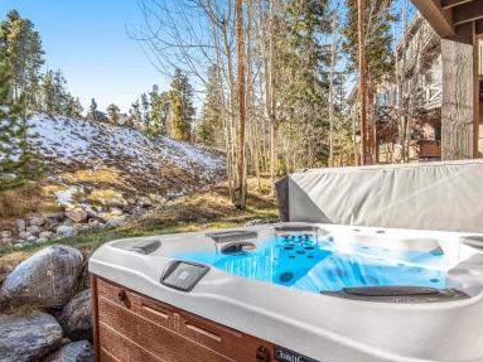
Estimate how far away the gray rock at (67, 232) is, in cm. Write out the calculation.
Edge pixels: (56, 232), (75, 229)
Actual size ≈ 30.1 cm
Size in pixels = √((75 − 56)² + (232 − 229)²) = 19 px
Focal length ≈ 350 px
Depth = focal length × actual size ÷ size in pixels = 350 × 30.1 ÷ 19 = 554.5 cm
